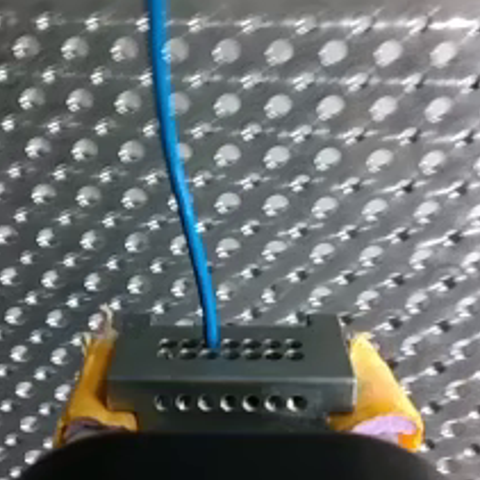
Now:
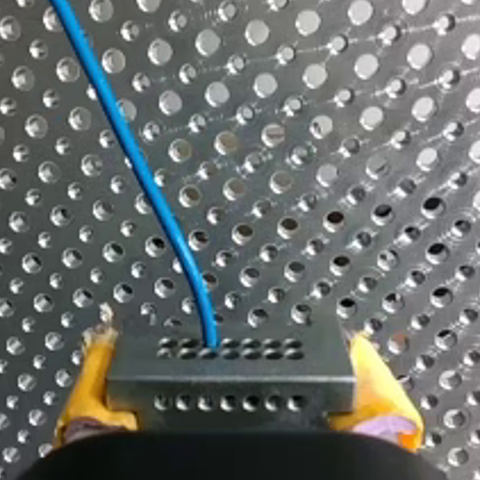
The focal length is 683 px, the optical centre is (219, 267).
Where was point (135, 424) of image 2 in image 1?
moved
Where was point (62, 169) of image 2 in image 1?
out of view
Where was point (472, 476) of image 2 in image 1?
out of view
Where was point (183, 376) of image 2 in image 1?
moved
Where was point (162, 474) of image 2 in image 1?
on the gripper
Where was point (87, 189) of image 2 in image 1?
out of view
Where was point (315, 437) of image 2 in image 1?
on the gripper
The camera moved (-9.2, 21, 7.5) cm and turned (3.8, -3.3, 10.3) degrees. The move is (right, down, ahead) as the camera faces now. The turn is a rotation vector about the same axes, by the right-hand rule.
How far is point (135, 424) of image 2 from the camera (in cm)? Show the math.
Same point in image 1: it moved, so can't triangulate
Depth ≈ 11.4 cm
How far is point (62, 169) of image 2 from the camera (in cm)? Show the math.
Same point in image 1: out of view, so can't triangulate
Depth ≈ 30.0 cm
